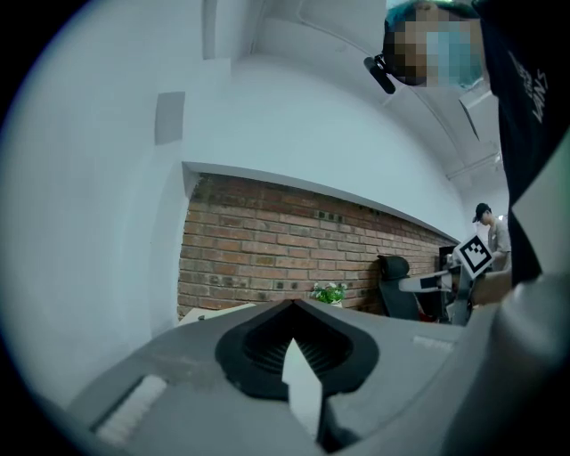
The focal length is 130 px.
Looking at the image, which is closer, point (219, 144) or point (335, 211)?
point (219, 144)

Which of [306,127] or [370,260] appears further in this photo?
[370,260]

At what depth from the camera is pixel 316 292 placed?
25.83 inches

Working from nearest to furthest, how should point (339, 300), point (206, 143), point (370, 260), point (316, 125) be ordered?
point (206, 143), point (339, 300), point (316, 125), point (370, 260)

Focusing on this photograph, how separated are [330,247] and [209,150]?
79.3cm

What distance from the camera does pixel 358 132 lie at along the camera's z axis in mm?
790

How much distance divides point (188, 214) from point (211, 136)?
0.393 meters

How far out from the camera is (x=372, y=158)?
2.551 ft

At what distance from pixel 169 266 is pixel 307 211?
29.22 inches

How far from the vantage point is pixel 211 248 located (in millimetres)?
589

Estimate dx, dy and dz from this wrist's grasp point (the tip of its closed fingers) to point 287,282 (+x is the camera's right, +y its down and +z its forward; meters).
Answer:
(-0.013, 0.212, 0.548)

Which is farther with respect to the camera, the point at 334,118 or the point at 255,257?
the point at 334,118

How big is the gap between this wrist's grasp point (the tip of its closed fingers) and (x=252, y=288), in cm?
57.5

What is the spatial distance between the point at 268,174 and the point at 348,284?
0.764 m

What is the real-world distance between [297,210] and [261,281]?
1.387ft

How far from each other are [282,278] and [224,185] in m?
0.569

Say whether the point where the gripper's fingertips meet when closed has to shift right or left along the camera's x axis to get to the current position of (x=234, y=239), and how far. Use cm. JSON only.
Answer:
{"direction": "left", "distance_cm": 26.8}

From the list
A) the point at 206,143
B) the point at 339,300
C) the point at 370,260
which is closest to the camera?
the point at 206,143

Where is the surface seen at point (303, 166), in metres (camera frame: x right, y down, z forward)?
(0.073, -0.310, 0.614)

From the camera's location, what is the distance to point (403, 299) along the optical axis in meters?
0.623

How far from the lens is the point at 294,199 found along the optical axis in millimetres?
747

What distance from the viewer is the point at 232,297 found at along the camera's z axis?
1.883 ft

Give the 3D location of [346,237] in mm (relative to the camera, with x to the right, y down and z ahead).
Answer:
(367, 42, 801)

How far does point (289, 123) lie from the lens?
635 millimetres

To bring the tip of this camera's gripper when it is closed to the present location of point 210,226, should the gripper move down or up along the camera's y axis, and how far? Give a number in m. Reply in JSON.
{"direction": "up", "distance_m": 0.073}

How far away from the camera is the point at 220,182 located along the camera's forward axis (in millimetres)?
650

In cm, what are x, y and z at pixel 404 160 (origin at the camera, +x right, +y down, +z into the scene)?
(108.7, -65.4, 93.6)
